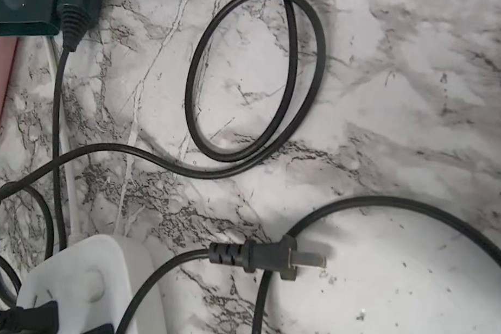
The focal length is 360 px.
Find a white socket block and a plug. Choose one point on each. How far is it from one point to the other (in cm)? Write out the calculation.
White socket block: at (92, 278), depth ≈ 21.4 cm
Plug: at (277, 257), depth ≈ 18.1 cm
Difference in the image plane ≈ 10.5 cm
Depth difference = 21.4 - 18.1 = 3.3 cm
Distance = √(difference in the image plane² + depth difference²) = √(10.5² + 3.3²) = 11.0 cm
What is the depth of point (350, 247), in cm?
18.4
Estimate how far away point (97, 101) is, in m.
0.299
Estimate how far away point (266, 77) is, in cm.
22.9
